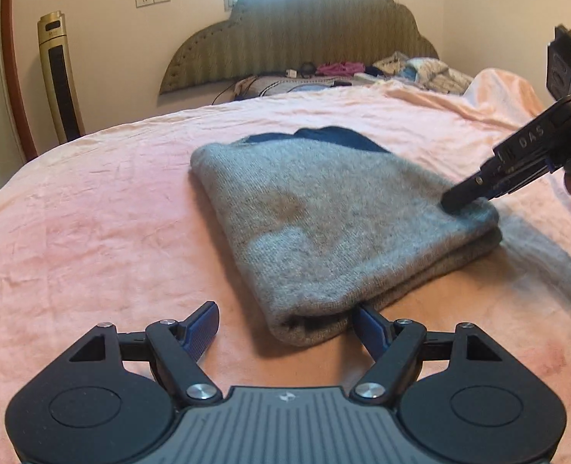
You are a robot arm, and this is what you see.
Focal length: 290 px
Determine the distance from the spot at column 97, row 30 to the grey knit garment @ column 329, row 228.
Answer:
~145.6cm
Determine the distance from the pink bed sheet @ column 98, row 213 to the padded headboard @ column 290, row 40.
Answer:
~147.9cm
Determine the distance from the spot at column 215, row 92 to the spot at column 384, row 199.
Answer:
~137.8cm
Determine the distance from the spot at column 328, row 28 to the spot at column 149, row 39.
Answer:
~98.7cm
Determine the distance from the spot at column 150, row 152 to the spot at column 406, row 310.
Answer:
~41.5cm
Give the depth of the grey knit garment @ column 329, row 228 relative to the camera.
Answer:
~17.7cm
